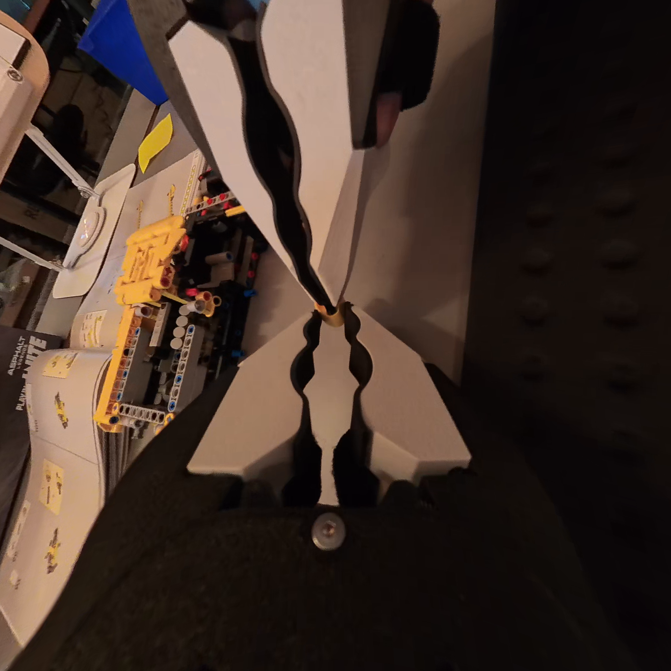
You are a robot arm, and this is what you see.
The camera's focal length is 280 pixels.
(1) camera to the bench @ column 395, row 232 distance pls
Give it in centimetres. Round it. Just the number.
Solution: 17
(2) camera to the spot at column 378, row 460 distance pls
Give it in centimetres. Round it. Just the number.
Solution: 7
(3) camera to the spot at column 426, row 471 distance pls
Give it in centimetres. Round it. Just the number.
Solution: 6
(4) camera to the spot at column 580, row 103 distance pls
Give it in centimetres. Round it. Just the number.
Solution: 12
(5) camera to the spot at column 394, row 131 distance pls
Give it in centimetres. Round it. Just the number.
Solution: 20
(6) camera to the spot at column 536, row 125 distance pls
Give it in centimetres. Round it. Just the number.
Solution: 13
